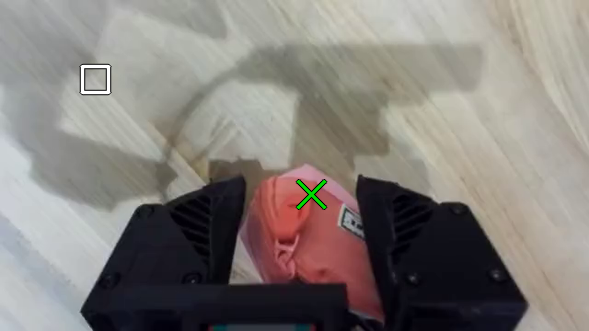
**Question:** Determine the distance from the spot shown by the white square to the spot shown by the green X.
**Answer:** Approximately 169 mm.

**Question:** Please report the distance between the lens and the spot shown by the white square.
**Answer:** I'd estimate 233 mm.

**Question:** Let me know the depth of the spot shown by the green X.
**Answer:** I'd say 209 mm.

